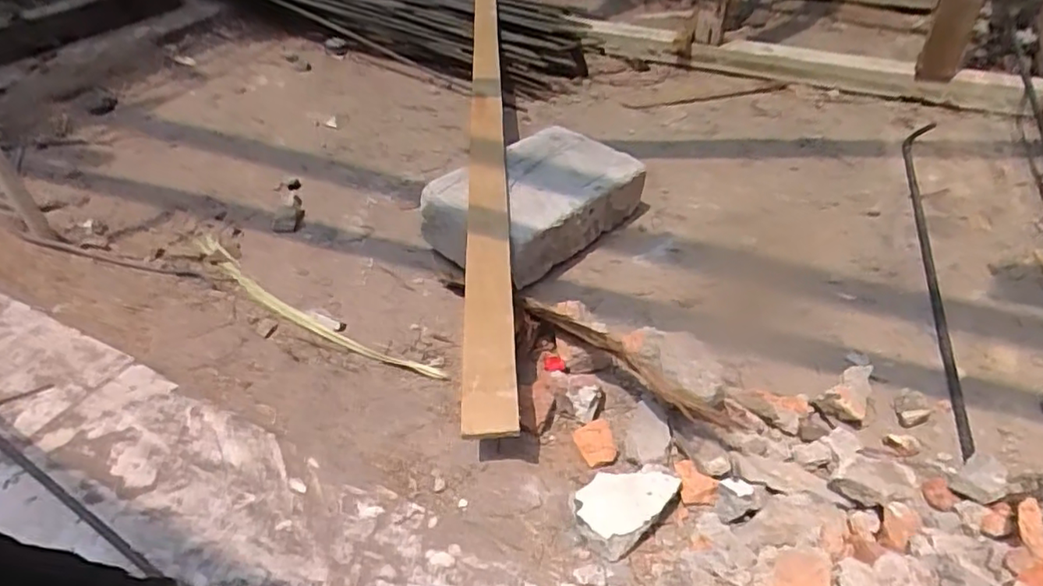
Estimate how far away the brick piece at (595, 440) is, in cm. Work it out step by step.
Edge pixels: (588, 423), (606, 465)
Physical span ≈ 5.1 cm
Span in pixels = √((606 - 588)² + (465 - 423)²) = 46 px
Focal length ≈ 620 px
Depth = focal length × physical span / span in pixels = 620 × 5.1 / 46 = 68.7 cm
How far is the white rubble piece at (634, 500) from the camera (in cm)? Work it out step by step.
Edge pixels: (574, 496), (677, 491)
Physical span ≈ 10.0 cm
Span in pixels = √((677 - 574)² + (496 - 491)²) = 103 px
Depth = focal length × physical span / span in pixels = 620 × 10.0 / 103 = 60.2 cm
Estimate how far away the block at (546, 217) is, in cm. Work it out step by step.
Edge pixels: (437, 252), (639, 160)
Physical span ≈ 35.5 cm
Span in pixels = √((639 - 437)² + (252 - 160)²) = 222 px
Depth = focal length × physical span / span in pixels = 620 × 35.5 / 222 = 99.1 cm
